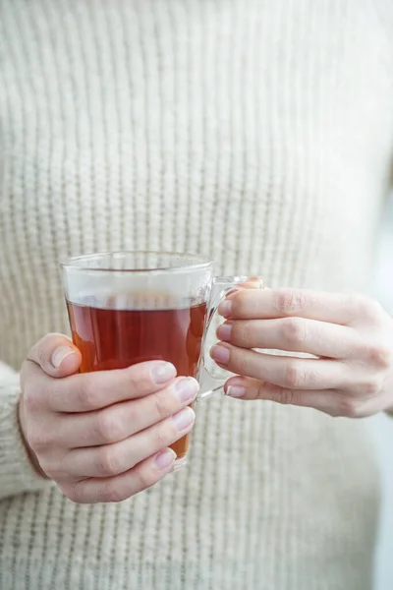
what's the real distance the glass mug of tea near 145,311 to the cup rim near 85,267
39 millimetres
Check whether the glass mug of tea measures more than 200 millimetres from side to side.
no
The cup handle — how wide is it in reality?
34 millimetres
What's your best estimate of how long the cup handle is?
74 millimetres
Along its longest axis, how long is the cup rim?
85 millimetres
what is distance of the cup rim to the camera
503 millimetres
